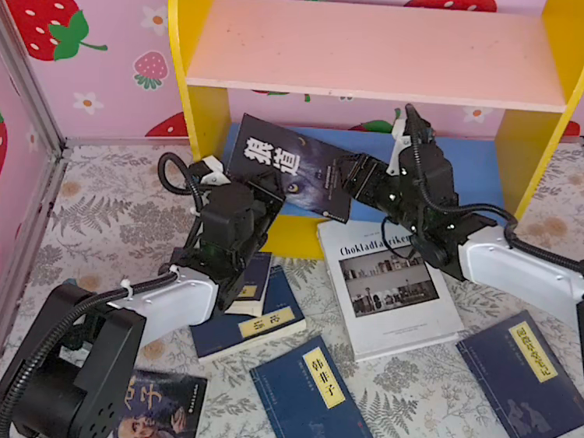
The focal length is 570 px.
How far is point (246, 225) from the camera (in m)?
0.732
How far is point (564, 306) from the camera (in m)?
0.554
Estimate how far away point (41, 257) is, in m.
1.057
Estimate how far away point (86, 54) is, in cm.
110.7
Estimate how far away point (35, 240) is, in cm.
111.1
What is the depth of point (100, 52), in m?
1.101
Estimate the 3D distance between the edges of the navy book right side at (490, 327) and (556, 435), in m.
0.181
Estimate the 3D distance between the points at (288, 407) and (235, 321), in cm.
16.8
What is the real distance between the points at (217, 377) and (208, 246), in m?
0.284
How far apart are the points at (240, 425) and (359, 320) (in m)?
0.248
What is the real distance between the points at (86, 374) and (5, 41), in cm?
79.1
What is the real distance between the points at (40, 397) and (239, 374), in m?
0.461
